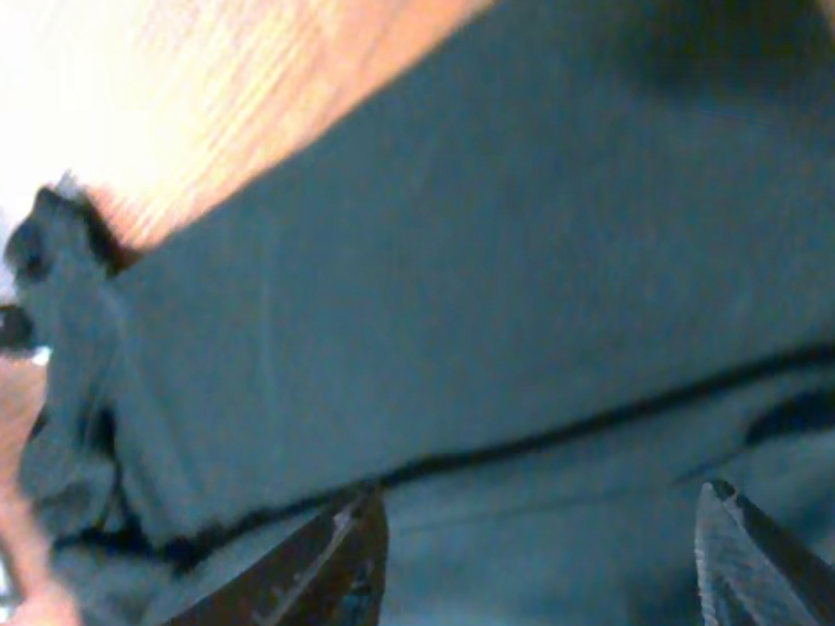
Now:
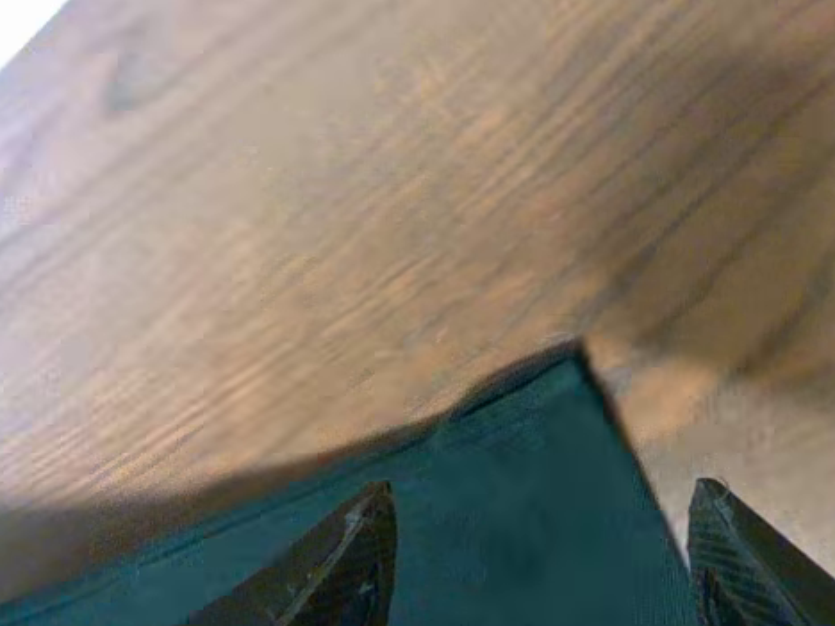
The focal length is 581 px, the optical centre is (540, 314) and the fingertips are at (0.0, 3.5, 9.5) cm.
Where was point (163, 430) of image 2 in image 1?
[259, 73]
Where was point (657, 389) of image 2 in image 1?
out of view
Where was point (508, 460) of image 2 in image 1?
out of view
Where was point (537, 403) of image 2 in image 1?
out of view
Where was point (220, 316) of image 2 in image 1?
out of view
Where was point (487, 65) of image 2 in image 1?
out of view
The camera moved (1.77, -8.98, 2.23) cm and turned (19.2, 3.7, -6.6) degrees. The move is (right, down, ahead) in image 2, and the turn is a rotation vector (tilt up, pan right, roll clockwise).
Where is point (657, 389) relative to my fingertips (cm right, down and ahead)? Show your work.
Match in image 1: out of view, so can't triangulate
Depth by eye ≈ 17.2 cm
Right of the camera = (x − centre x) × depth / focal length = (657 − 540) × 17.2 / 581 = 3.5 cm
Down from the camera = (y − centre y) × depth / focal length = (389 − 314) × 17.2 / 581 = 2.2 cm
Offset = (right, down, depth) − fingertips = (3.5, 2.2, 17.2) − (0.0, 3.5, 9.5) = (3.5, -1.3, 7.7) cm
Between the fingers? no
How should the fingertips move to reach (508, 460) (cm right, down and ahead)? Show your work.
Match in image 1: out of view, so can't triangulate
Depth by eye ≈ 18.6 cm
Right of the camera = (x − centre x) × depth / focal length = (508 − 540) × 18.6 / 581 = -1.0 cm
Down from the camera = (y − centre y) × depth / focal length = (460 − 314) × 18.6 / 581 = 4.7 cm
Offset = (right, down, depth) − fingertips = (-1.0, 4.7, 18.6) − (0.0, 3.5, 9.5) = (-1.0, 1.2, 9.1) cm
Between the fingers? no
